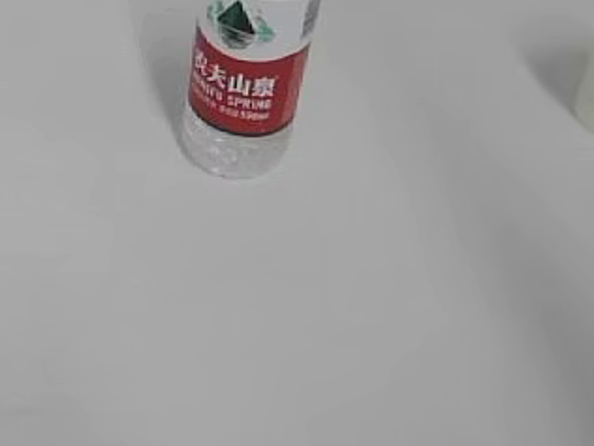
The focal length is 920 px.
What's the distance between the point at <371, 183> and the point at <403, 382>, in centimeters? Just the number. 14.0
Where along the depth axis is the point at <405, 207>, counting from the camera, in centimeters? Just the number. 53.5
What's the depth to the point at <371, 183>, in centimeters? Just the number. 54.4
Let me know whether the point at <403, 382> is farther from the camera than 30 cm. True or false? True
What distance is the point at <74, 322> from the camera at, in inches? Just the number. 17.1
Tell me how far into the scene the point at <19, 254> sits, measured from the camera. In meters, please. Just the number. 0.460
